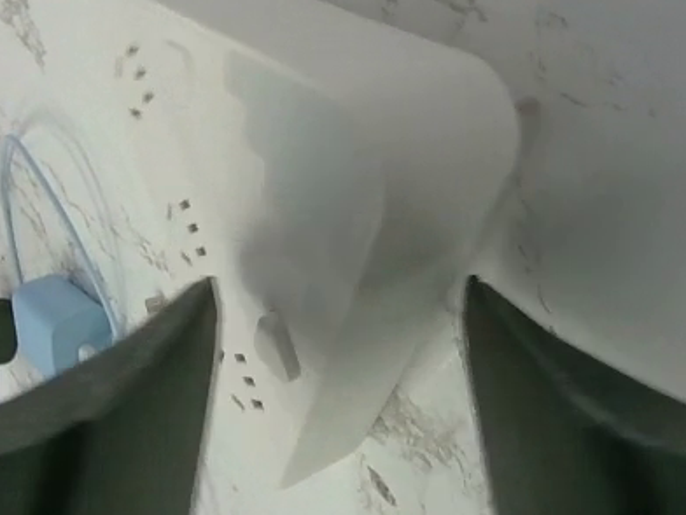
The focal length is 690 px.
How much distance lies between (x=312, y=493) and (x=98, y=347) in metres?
0.132

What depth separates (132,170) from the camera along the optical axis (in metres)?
0.262

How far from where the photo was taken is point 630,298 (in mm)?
136

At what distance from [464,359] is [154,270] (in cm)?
15.2

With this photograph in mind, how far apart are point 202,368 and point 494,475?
0.059 meters

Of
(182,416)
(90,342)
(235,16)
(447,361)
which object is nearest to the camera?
(182,416)

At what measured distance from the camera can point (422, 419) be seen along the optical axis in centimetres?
18.9

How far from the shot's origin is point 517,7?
134mm

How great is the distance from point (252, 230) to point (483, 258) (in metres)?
0.053

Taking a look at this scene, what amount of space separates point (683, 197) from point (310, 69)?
0.234 ft

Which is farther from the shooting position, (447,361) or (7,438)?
(447,361)

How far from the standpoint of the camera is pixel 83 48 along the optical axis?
0.263 meters

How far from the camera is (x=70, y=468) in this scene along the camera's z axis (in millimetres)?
75

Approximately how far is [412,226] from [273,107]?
0.109 ft

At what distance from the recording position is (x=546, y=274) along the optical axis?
14.8 centimetres

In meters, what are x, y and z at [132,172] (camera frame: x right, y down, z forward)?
(-0.081, -0.033, 0.262)

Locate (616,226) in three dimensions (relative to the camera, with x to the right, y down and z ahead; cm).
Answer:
(5.4, -0.6, 13.3)

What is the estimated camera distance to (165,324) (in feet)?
0.386

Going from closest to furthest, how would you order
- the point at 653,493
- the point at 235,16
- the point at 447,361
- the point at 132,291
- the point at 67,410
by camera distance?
1. the point at 653,493
2. the point at 67,410
3. the point at 235,16
4. the point at 447,361
5. the point at 132,291

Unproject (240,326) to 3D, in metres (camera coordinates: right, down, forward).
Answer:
(-0.024, 0.016, 0.166)

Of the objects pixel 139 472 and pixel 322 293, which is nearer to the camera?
pixel 139 472

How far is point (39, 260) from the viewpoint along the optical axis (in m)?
0.357

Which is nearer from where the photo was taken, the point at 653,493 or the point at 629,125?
the point at 653,493
